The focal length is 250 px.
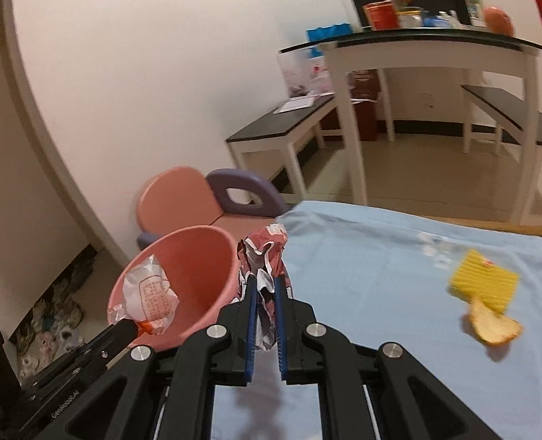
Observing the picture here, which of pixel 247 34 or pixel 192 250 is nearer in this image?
pixel 192 250

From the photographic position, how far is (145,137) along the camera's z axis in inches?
29.27

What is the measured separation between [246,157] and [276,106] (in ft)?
1.52

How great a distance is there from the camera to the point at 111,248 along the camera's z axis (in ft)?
2.62

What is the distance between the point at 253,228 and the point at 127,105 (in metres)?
0.61

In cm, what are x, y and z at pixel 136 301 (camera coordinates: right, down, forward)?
(-10.9, 6.6, 17.0)

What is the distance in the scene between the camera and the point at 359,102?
1501 millimetres

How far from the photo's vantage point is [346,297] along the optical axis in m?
0.25

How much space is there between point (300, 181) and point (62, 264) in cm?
185.0

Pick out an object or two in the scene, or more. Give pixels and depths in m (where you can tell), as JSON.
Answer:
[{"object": "tall counter", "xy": [428, 43], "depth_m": 0.400}, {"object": "cloth", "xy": [368, 271], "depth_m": 0.269}, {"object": "orange peel", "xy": [492, 327]}]

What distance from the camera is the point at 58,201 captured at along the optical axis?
1305mm

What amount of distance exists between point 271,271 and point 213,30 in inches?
47.72

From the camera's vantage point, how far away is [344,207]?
34.4cm

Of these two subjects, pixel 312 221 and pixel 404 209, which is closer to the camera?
pixel 312 221

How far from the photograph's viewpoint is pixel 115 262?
1.42m

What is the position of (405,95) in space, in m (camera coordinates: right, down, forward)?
(0.972, -0.902, 1.417)

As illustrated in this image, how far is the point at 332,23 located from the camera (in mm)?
1311
